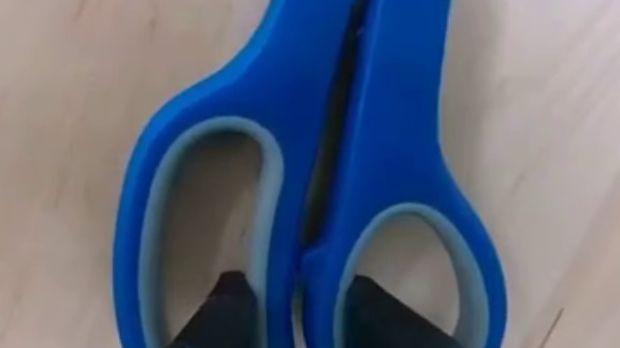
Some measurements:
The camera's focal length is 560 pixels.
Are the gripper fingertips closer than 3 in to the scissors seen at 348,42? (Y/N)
Y
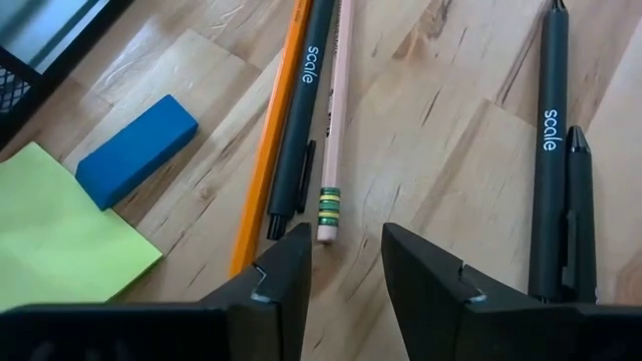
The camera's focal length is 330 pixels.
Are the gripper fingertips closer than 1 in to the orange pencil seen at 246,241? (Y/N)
N
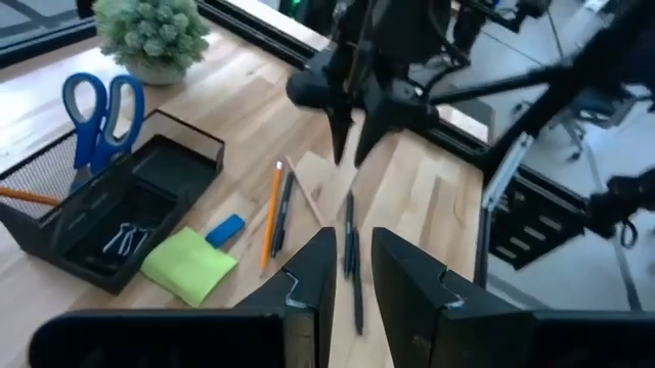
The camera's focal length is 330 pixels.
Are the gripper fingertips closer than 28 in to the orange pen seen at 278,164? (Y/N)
Y
